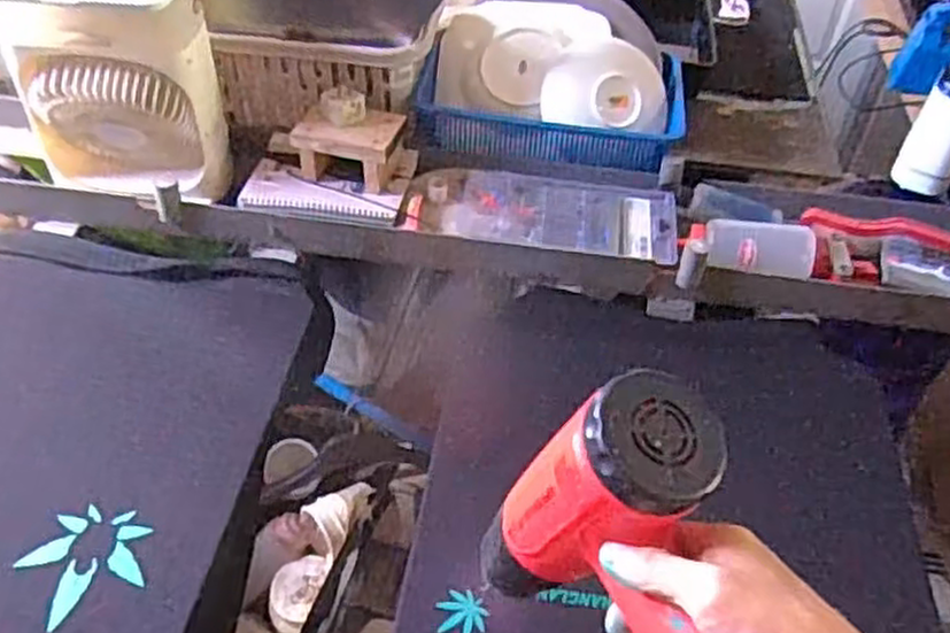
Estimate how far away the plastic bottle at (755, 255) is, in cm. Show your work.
Edge pixels: (680, 256), (816, 252)
True span: about 14.7 cm
Span in the image = sqrt((816 - 680)^2 + (256 - 252)^2) = 136 px
Focal length: about 850 px
Distance = focal length * true span / span in the image = 850 * 14.7 / 136 = 91.9 cm
